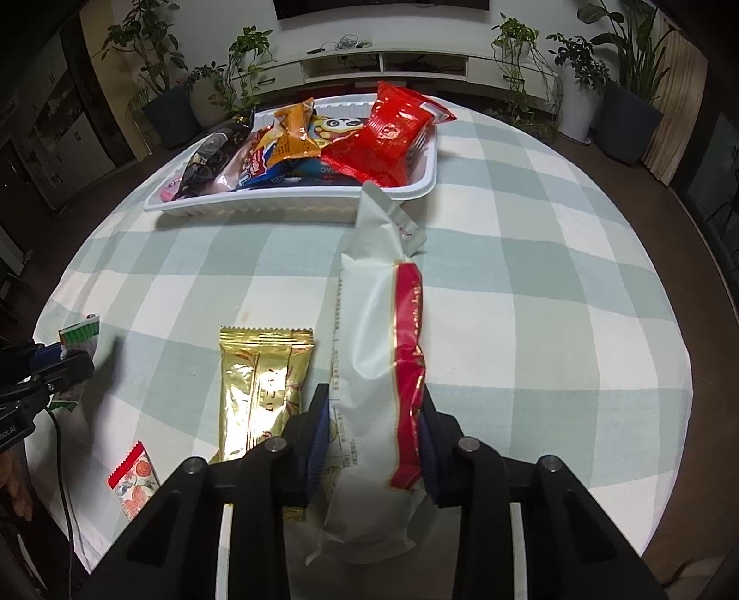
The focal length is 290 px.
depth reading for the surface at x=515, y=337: 13.6 centimeters
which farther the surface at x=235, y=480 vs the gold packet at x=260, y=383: the gold packet at x=260, y=383
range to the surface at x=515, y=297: 14.7 centimeters
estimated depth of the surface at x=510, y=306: 14.5 centimeters
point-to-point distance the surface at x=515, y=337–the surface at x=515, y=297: 2.6 centimeters
